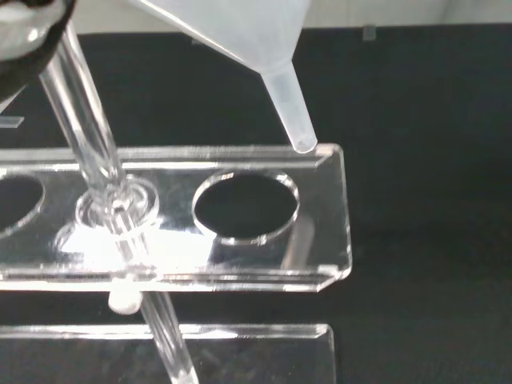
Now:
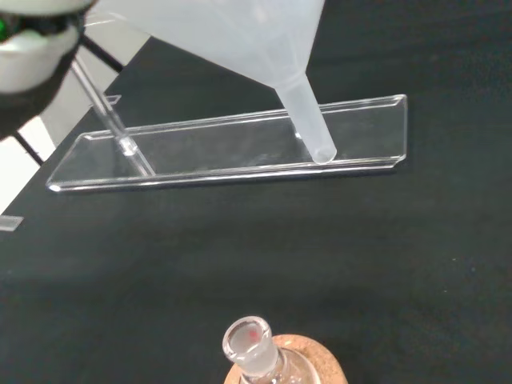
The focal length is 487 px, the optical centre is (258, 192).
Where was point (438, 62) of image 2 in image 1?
[365, 263]
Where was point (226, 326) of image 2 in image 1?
out of view
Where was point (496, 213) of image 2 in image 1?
out of view
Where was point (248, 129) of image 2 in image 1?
[101, 355]
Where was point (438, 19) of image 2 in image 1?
[356, 187]
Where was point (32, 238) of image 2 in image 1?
out of view
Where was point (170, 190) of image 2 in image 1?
out of view
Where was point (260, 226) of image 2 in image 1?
out of view
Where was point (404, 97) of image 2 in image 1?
[327, 325]
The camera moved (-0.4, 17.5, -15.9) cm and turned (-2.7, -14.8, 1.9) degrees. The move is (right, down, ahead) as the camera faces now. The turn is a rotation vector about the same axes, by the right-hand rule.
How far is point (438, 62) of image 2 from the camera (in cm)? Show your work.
Match in image 1: (365, 263)
Lens distortion: small
Without the rotation = (365, 263) rotated by (2.7, 14.8, -1.9) degrees = (509, 239)
Shift in y = 239 - 62 = 177 px
Pixels from centre = 239 - 192 = 47 px
Depth = (focal length × move down - pixels from centre × move ahead) / shift = (487 × 17.5 - 47 × (-15.9)) / 177 = (8522.5 - (-747.3)) / 177 = 9269.8 / 177 = 52.4 cm
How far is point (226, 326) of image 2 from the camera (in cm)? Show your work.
Match in image 1: out of view, so can't triangulate
Depth by eye ≈ 37.3 cm
